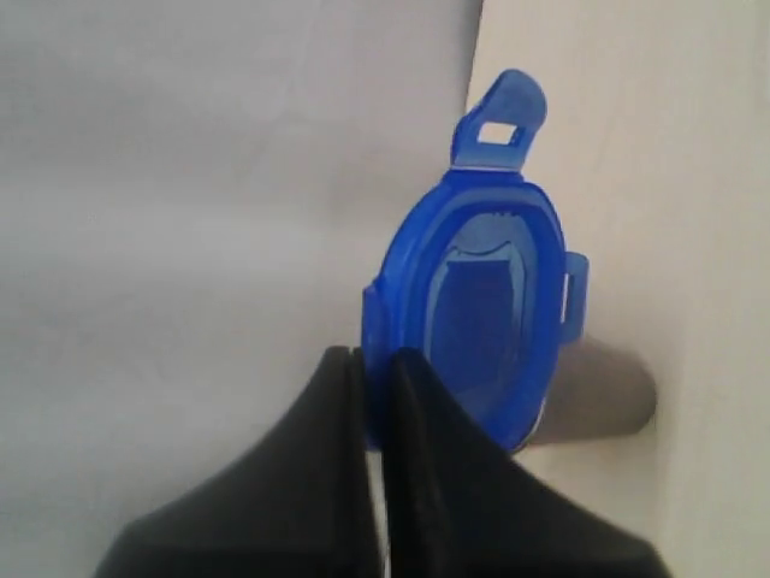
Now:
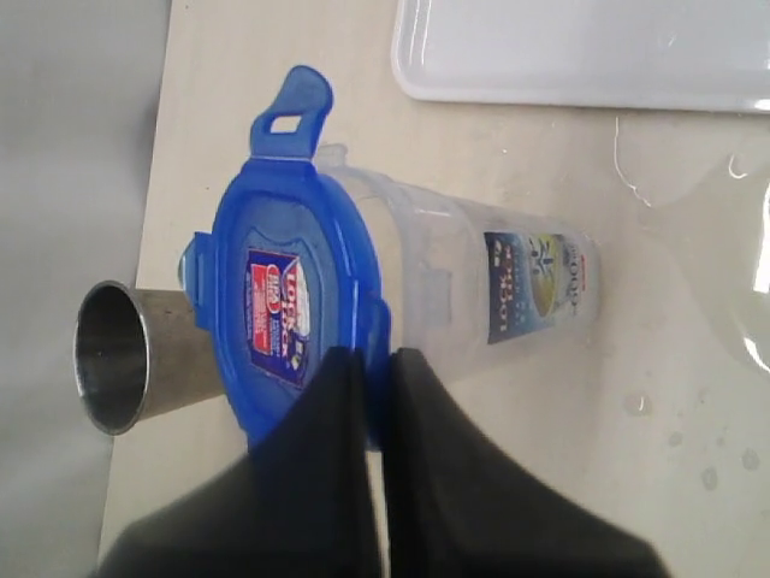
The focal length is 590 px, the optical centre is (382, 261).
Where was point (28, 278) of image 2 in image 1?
[334, 328]
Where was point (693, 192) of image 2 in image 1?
out of view
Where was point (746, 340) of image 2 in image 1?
out of view
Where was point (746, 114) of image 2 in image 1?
out of view
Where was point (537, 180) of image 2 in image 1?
out of view
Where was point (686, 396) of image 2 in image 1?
out of view
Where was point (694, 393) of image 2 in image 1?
out of view
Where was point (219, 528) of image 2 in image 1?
on the gripper
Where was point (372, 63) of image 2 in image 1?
[744, 82]
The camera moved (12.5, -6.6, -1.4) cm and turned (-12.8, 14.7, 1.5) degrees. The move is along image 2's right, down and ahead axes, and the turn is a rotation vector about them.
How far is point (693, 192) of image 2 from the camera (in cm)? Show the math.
Same point in image 1: out of view, so can't triangulate
Depth: about 26.2 cm
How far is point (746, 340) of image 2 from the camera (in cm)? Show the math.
Same point in image 1: out of view, so can't triangulate
Depth: about 24.9 cm
